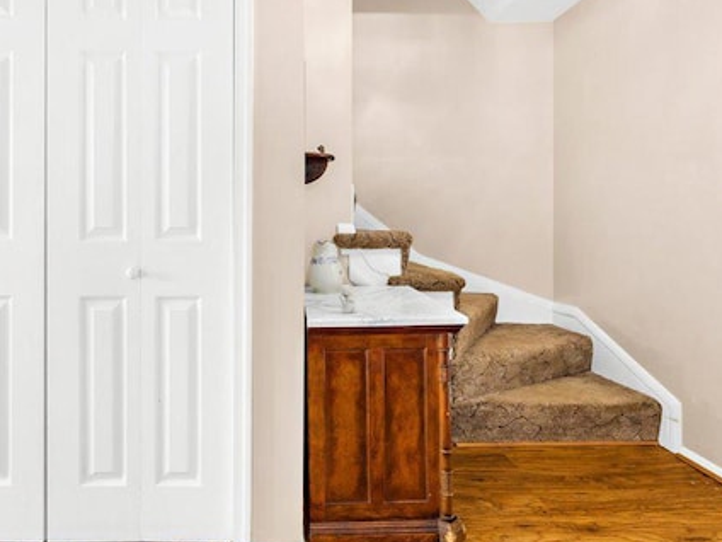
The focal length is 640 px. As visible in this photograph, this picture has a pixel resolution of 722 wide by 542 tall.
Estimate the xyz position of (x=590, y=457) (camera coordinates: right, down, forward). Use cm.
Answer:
(102, 83, 303)

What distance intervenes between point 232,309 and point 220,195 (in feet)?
1.22

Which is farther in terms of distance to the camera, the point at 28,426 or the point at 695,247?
the point at 695,247

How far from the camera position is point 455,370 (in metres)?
3.20

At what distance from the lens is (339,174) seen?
3.21 meters

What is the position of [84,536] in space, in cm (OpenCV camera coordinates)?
(-90, 86, 207)

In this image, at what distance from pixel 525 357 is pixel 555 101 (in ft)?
5.89

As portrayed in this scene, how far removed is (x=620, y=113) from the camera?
349cm

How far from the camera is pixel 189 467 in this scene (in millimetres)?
2090

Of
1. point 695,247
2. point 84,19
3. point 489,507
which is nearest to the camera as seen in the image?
point 84,19

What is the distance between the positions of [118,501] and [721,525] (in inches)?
82.6

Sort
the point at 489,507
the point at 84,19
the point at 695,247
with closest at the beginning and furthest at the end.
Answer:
the point at 84,19 → the point at 489,507 → the point at 695,247

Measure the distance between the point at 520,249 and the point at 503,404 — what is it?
4.70ft

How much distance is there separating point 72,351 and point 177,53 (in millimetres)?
1026

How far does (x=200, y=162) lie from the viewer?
2.03m

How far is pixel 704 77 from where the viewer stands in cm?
284

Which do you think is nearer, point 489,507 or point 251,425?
point 251,425

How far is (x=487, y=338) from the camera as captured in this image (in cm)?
368

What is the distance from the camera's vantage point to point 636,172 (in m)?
3.39

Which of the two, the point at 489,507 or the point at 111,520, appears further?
the point at 489,507

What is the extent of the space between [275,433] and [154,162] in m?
0.96

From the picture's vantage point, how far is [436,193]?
423 cm

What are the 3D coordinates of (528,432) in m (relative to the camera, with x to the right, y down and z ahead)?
(0.79, 0.76, 3.17)
